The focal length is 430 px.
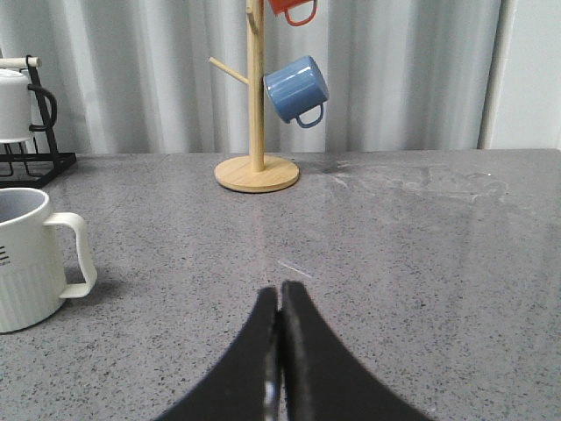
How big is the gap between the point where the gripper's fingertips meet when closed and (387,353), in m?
0.23

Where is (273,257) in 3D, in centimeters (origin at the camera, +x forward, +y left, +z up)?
(44.3, 0.4, -5.8)

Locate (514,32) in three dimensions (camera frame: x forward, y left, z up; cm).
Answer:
(67.2, -36.6, 25.9)

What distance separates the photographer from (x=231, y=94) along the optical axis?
2.439 ft

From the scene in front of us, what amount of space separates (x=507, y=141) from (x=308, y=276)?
523 millimetres

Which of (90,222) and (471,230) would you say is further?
(90,222)

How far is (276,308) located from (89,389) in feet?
0.83

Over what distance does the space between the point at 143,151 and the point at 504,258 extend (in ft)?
2.04

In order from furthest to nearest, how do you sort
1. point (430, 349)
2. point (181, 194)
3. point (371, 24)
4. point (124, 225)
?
point (371, 24) > point (181, 194) > point (124, 225) > point (430, 349)

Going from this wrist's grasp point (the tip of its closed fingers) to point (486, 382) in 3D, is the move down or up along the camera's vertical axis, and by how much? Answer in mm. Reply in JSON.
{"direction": "down", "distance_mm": 90}

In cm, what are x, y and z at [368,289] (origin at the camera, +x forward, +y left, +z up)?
(38.9, -8.2, -8.0)

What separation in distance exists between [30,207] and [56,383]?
0.500 ft

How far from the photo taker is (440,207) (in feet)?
1.79

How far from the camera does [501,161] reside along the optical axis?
69.2 cm

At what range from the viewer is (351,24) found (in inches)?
27.98

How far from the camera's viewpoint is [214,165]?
710 mm

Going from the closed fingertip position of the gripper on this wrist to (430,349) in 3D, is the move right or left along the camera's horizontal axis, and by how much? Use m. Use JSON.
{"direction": "right", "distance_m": 0.110}

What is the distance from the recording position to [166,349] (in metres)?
0.33

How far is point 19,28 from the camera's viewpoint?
27.99 inches

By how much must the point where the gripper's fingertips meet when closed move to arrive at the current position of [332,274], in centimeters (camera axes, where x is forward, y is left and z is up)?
(29.6, -4.9, -3.8)

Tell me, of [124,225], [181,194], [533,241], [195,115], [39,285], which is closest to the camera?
[39,285]

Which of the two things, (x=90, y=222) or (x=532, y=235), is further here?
(x=90, y=222)

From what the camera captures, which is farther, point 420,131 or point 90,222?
point 420,131

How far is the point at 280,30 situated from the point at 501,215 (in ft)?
1.45

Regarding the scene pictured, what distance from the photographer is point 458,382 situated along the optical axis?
0.29 metres

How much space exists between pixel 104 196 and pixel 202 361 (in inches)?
14.21

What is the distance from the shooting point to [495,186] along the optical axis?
0.60 metres
